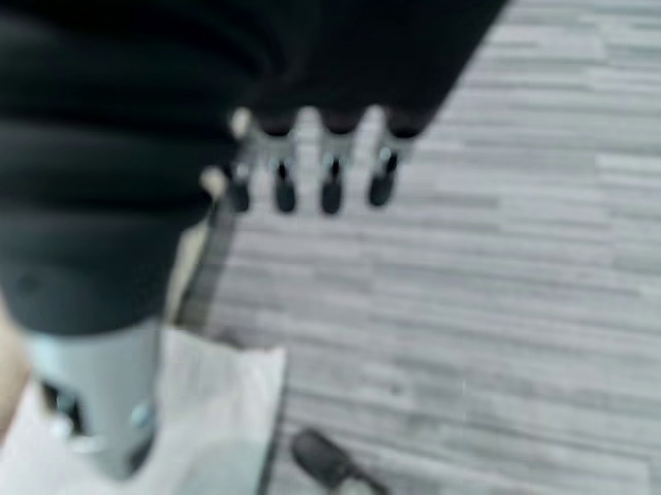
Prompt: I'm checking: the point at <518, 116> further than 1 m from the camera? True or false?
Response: False.

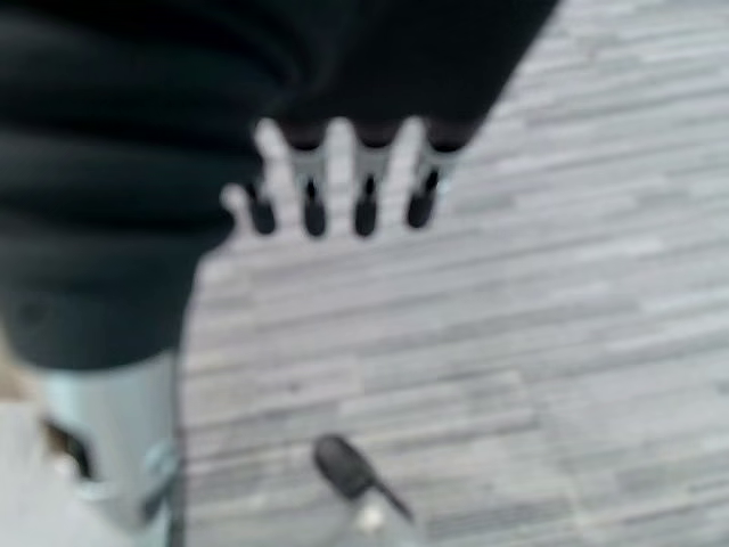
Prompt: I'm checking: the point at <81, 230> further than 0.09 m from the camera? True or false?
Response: False.

